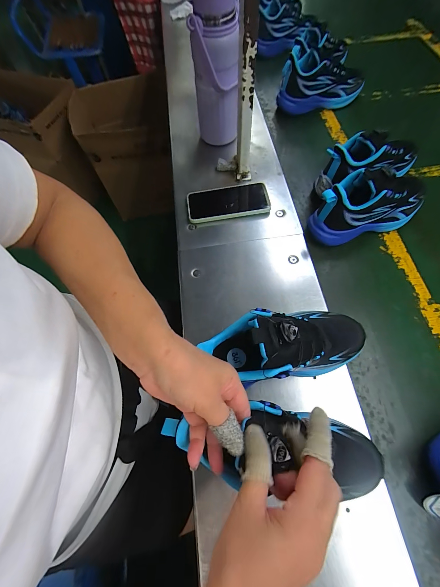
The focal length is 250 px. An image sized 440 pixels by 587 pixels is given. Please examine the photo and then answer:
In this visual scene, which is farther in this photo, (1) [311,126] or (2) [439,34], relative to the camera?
(2) [439,34]

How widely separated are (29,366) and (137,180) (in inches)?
45.49

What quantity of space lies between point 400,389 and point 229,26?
2.081 ft

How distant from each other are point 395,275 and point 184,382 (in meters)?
0.439

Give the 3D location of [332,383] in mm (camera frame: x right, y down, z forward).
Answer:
(164, 131, 361)

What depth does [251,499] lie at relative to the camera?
18.5cm

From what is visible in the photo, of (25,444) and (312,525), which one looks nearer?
(25,444)

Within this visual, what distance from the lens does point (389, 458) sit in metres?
0.330

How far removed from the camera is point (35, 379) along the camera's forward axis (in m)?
0.158

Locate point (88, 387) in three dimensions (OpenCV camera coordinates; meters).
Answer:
(-0.128, 0.091, 0.242)

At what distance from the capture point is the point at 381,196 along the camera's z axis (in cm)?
39.6

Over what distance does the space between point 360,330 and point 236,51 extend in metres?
0.506

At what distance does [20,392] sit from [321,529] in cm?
21.9

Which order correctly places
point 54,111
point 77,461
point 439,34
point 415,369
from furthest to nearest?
point 54,111 → point 439,34 → point 415,369 → point 77,461

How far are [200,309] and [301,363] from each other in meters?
0.184

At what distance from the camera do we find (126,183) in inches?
45.21

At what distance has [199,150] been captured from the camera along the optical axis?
0.600m

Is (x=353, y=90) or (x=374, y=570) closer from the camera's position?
(x=374, y=570)

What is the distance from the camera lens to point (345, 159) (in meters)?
0.439

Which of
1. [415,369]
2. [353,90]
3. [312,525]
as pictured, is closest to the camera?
[312,525]

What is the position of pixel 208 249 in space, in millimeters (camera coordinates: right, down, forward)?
(-21, -83, 468)

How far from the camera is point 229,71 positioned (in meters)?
0.449

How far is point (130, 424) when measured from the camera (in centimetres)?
30.2
